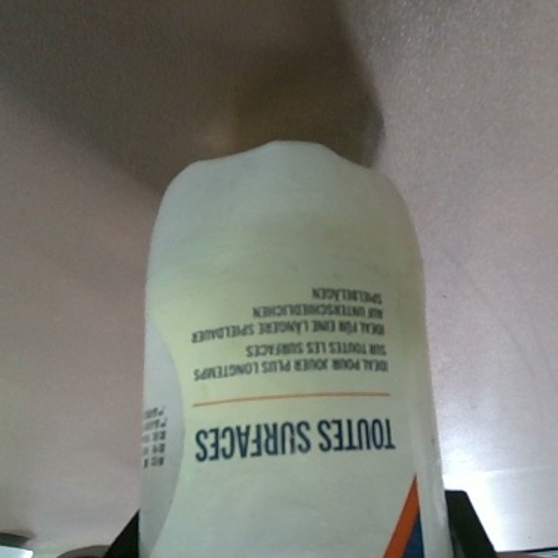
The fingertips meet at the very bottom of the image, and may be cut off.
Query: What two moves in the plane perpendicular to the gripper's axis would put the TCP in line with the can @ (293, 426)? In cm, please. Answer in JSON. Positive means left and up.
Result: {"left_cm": 0.0, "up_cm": 4.5}
